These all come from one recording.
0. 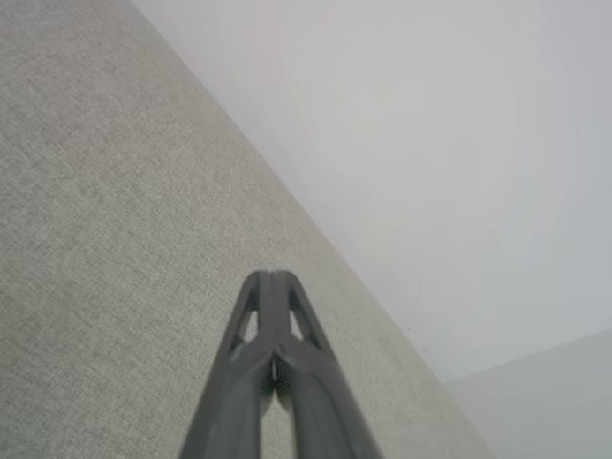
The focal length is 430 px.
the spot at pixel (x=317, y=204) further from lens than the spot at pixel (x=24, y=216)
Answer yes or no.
Yes
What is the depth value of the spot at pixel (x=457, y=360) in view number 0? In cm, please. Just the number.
85
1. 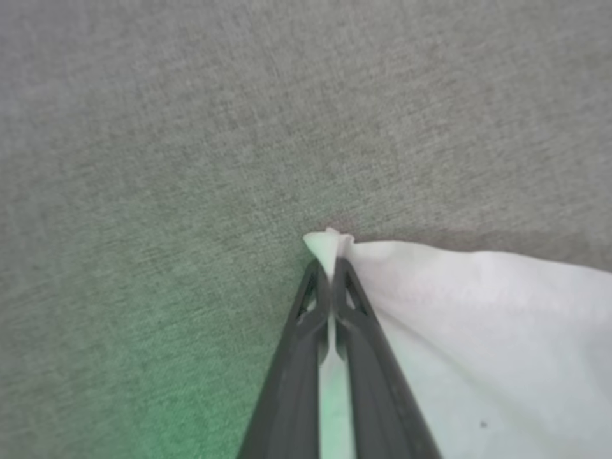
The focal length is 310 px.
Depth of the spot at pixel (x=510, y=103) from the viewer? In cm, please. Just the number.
10
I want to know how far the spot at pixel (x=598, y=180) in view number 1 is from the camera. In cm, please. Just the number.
11
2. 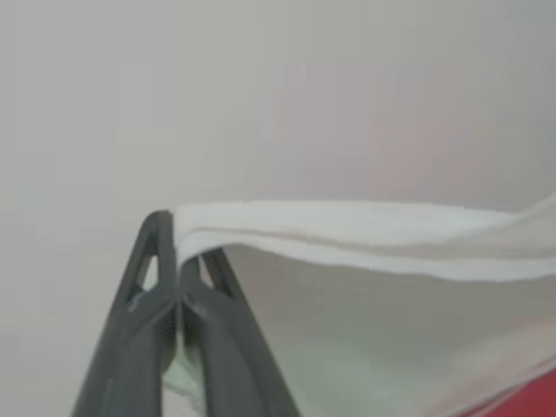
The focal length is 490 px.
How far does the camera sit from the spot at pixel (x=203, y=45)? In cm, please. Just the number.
31
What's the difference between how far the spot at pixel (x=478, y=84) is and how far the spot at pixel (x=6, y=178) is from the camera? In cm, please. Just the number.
9
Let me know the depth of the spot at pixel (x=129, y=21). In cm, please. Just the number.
29
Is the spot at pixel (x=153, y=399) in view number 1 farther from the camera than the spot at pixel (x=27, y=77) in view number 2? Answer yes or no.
No
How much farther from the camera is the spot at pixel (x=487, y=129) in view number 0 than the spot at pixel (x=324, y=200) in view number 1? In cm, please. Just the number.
46
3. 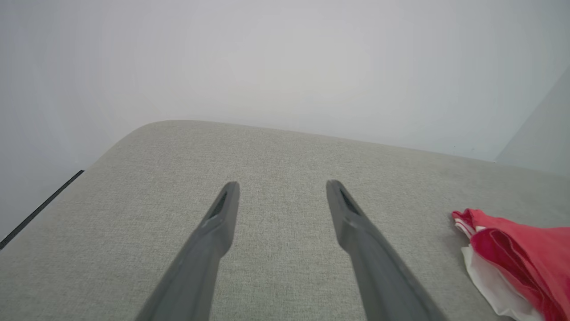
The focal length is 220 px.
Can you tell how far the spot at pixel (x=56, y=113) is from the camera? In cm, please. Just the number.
62
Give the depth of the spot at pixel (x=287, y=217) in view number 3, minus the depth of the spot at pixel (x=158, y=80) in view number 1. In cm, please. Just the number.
15
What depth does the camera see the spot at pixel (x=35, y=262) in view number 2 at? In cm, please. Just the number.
31
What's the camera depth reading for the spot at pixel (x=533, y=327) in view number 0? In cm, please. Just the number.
78
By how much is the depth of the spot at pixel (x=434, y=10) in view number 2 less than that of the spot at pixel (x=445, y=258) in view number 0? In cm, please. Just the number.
35
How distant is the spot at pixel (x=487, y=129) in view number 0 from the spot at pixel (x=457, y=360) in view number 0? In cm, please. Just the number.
47
